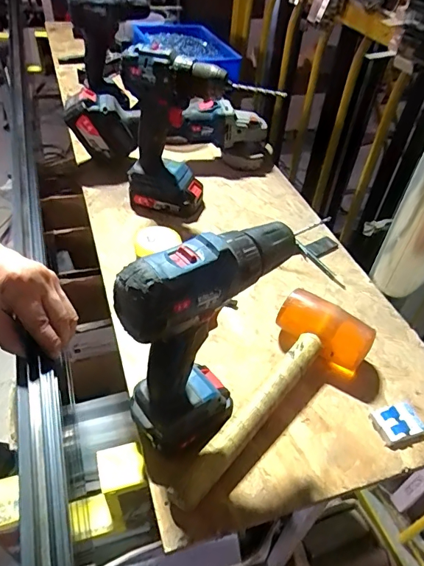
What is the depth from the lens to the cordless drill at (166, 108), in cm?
63.9
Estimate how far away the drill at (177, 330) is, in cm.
37.5
